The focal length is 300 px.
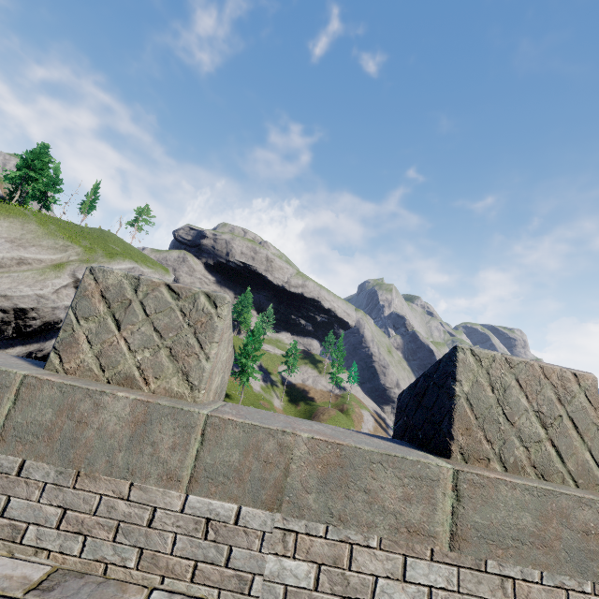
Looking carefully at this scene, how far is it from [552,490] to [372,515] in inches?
53.5

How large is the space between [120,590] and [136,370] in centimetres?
141

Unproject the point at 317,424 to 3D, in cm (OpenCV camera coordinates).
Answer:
(18, 121, 289)

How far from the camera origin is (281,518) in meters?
2.04

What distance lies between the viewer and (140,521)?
6.55 feet

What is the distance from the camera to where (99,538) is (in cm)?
196

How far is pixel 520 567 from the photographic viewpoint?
2068 mm

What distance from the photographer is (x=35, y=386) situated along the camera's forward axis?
215 cm

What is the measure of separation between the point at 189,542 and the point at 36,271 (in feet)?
128

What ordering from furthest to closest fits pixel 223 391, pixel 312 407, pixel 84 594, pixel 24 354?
pixel 312 407 > pixel 24 354 > pixel 223 391 > pixel 84 594

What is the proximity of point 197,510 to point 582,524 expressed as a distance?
108 inches

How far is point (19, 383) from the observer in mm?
2146

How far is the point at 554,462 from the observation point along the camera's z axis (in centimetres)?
252

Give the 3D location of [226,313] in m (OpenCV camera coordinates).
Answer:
(-0.67, 0.13, 2.79)

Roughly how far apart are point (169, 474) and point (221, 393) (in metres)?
1.37

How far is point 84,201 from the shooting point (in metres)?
57.4

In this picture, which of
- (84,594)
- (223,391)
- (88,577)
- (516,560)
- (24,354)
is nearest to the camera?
(84,594)

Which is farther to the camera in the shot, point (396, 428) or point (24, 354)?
point (24, 354)

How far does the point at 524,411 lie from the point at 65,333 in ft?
13.3

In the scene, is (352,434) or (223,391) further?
(223,391)

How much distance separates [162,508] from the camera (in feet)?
6.63

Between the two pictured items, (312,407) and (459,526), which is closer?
(459,526)

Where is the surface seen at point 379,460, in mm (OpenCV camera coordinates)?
(579, 1161, 2166)
